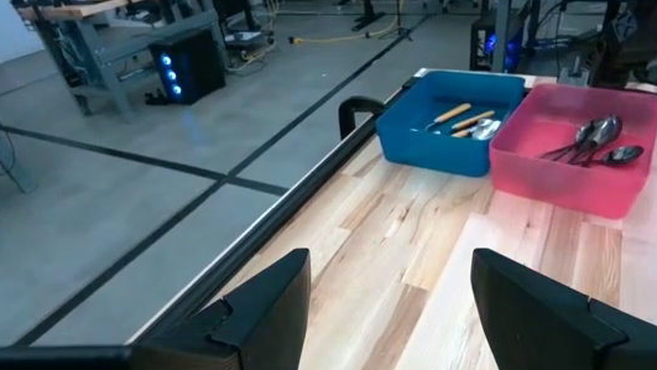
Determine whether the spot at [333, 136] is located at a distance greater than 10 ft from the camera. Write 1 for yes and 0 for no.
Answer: 0
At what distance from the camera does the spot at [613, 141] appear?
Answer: About 1.9 ft
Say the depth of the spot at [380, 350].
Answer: About 1.2 ft
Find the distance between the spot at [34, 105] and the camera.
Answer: About 13.0 ft
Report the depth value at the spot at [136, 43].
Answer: About 10.5 ft
